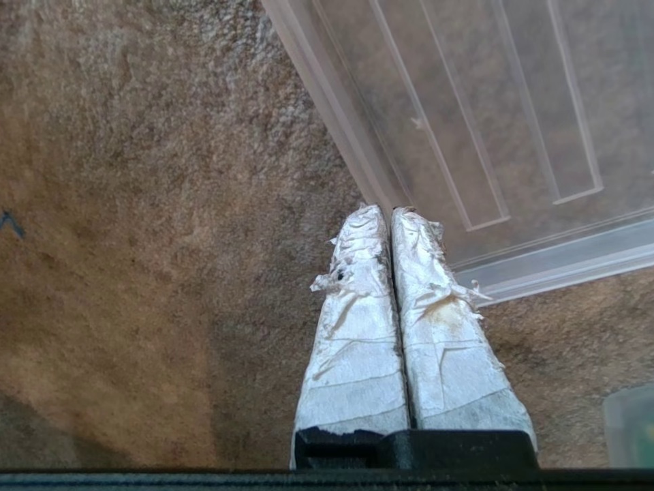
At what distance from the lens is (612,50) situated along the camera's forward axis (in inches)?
5.59

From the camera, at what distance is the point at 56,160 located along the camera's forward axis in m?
0.219

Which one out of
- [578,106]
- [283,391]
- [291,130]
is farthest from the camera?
[283,391]

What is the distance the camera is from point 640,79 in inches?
5.70

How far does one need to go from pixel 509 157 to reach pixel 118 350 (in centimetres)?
25.6

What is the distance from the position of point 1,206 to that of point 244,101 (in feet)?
0.524

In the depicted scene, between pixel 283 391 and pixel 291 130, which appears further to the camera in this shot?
pixel 283 391

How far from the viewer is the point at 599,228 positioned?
0.172 meters

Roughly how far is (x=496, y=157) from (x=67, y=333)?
27.6cm

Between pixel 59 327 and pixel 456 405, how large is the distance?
0.955 feet

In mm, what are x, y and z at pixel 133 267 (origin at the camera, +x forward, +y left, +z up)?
(245, 105, -12)

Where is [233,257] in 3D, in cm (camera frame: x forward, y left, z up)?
(22.5, 4.7, -0.6)

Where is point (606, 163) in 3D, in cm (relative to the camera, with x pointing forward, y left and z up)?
(16.2, -10.6, 3.1)

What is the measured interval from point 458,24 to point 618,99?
6.3cm

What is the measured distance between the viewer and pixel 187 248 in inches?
9.01

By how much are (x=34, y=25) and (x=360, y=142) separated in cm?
14.3

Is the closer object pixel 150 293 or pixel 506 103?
pixel 506 103

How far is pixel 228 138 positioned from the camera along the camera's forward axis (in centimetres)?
19.2

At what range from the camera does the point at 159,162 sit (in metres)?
0.206

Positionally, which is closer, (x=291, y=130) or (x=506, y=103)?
(x=506, y=103)

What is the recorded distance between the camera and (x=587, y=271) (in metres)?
0.176

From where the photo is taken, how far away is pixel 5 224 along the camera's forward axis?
25.1 centimetres

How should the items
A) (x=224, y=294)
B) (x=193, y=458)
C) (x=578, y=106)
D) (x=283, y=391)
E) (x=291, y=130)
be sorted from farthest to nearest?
(x=193, y=458), (x=283, y=391), (x=224, y=294), (x=291, y=130), (x=578, y=106)
